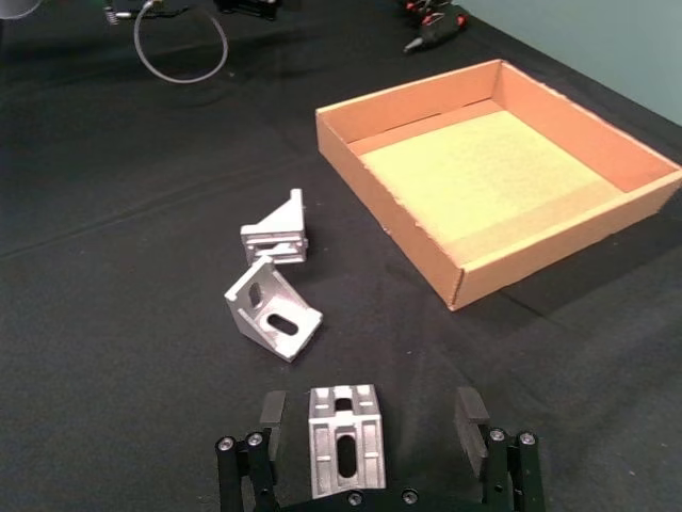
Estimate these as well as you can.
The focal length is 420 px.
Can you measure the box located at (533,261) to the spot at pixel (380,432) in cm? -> 15.5 centimeters
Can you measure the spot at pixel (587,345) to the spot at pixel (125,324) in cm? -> 29.0 centimeters
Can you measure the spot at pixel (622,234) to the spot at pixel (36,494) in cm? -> 40.4 centimeters
